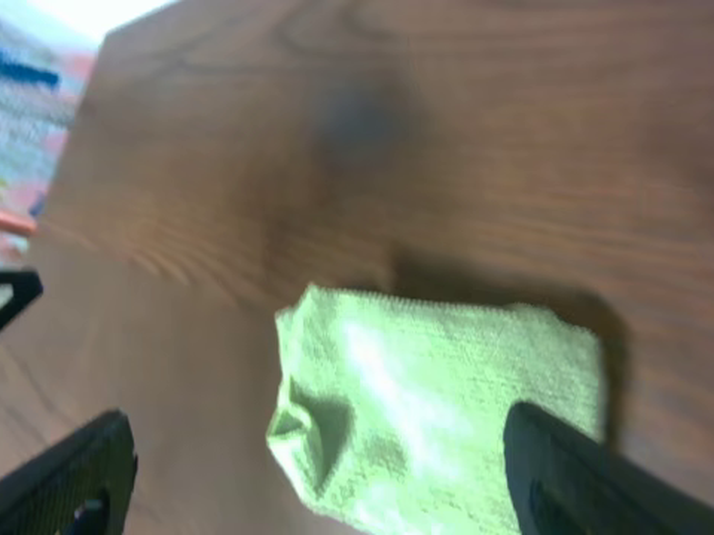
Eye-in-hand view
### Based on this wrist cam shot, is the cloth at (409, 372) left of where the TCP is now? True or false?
False.

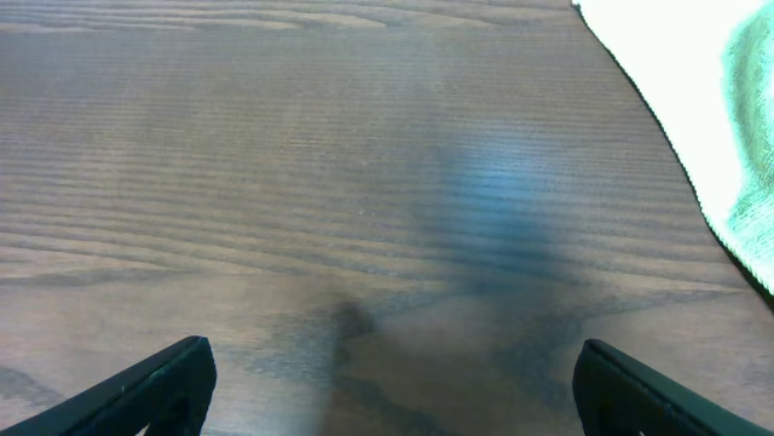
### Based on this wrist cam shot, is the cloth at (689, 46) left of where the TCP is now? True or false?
False.

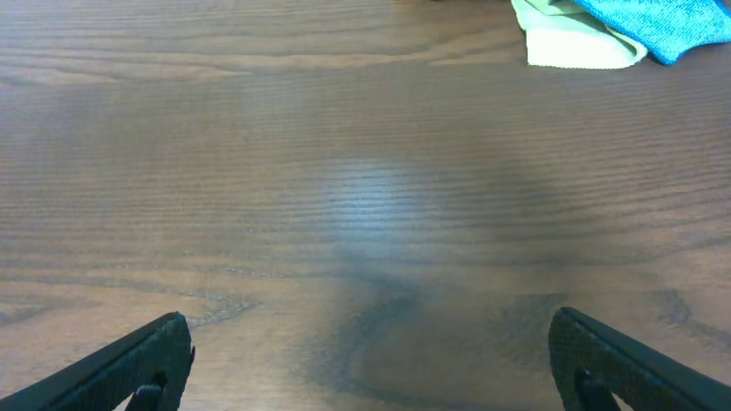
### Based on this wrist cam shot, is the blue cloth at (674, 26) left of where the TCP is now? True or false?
False.

